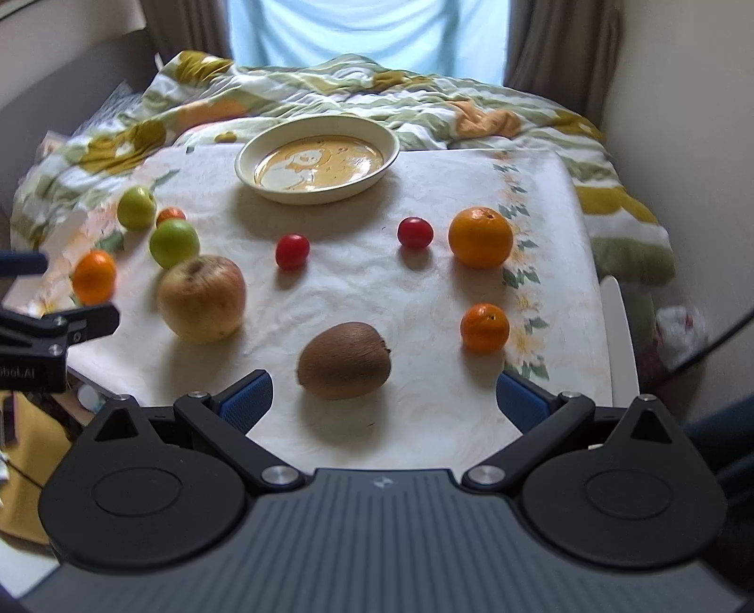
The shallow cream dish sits 41 cm from the camera.
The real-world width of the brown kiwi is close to 6 cm.
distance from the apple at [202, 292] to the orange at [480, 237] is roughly 22 cm
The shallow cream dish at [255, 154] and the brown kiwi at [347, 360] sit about 32 cm from each other.
